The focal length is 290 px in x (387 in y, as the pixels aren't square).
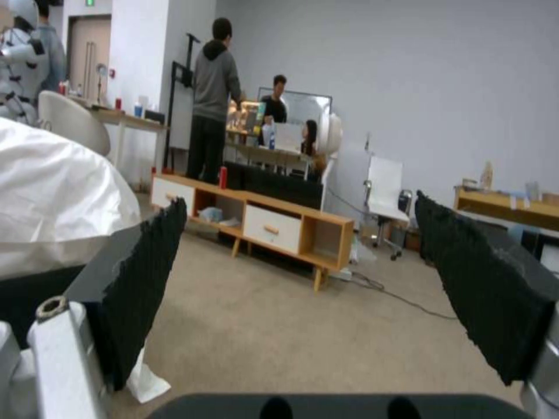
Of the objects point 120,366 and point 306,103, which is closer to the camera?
point 120,366

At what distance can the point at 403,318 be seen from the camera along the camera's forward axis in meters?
1.776

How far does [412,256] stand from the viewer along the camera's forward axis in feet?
11.881

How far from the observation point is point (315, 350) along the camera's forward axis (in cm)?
126.1

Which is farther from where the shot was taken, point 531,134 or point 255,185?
point 531,134

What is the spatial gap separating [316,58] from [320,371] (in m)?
4.628

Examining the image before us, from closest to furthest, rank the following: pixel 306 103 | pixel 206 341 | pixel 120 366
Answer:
pixel 120 366, pixel 206 341, pixel 306 103

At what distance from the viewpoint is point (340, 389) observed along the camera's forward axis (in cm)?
105.0

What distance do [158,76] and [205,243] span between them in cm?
260.5

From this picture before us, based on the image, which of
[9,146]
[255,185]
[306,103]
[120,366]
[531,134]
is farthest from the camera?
[306,103]

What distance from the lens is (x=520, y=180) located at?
3.870m

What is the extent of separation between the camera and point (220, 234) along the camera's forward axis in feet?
8.623

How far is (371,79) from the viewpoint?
4.649 metres

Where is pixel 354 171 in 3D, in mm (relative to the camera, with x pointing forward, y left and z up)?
(4789, -1243, 449)

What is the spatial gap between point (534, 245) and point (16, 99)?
4975 millimetres

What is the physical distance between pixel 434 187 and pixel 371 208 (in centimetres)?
164.0

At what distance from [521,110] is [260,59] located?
416.3 centimetres

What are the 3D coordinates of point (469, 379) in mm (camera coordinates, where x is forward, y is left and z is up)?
(1280, -854, -592)

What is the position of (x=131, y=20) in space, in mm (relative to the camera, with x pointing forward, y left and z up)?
(4238, 2262, 2114)

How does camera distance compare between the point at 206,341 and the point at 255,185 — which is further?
the point at 255,185

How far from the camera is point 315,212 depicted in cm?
201.6

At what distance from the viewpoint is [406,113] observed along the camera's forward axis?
14.593ft

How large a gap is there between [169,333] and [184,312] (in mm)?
175
